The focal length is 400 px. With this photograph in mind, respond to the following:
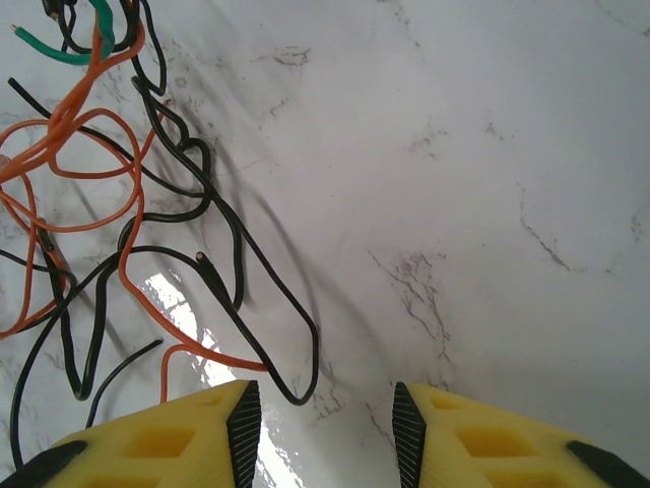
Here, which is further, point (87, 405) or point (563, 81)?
point (87, 405)

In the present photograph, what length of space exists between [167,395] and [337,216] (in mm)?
81

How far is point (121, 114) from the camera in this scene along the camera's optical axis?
6.12 inches

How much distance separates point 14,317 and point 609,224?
0.207 m

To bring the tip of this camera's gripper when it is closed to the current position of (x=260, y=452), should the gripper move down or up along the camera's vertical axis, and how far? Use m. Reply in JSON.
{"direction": "down", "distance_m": 0.029}

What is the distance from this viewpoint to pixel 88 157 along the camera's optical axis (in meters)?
0.156

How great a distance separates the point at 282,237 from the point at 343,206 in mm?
23

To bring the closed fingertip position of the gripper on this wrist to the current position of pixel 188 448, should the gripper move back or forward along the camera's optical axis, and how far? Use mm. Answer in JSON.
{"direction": "back", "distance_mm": 30}

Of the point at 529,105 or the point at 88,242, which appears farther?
the point at 88,242

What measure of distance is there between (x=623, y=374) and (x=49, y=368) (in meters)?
0.186

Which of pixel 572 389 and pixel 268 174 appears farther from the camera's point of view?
pixel 268 174

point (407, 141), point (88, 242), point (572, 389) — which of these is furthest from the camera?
point (88, 242)

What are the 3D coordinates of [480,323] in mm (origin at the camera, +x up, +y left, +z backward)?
(-22, -45, -115)

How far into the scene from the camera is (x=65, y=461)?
0.059 metres

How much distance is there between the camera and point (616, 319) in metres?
0.108

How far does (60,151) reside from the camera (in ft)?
0.524

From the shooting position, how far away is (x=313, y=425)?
4.82 inches

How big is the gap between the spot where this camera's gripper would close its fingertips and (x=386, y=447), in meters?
0.037

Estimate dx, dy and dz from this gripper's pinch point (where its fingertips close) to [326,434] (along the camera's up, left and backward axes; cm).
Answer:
(-2.1, 0.0, -2.8)

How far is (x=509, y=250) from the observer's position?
11.6cm

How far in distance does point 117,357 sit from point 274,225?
0.241ft

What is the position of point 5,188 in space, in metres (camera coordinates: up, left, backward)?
(0.024, 0.131, -0.163)

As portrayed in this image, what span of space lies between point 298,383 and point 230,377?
0.076 ft

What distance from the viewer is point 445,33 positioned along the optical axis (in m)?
0.130

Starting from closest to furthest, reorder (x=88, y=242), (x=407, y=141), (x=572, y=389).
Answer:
1. (x=572, y=389)
2. (x=407, y=141)
3. (x=88, y=242)

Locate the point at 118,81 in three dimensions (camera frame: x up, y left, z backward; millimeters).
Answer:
(66, 82, -158)

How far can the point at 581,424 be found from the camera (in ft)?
0.349
